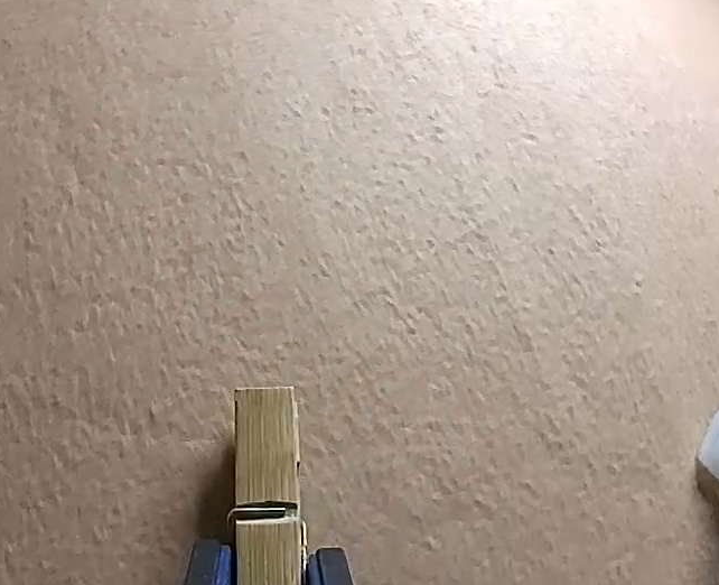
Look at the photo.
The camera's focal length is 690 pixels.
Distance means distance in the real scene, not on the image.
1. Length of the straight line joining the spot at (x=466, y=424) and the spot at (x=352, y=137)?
About 3.3 inches.
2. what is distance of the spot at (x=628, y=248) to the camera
About 8.3 inches.
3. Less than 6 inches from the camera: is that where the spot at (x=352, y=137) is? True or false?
False.
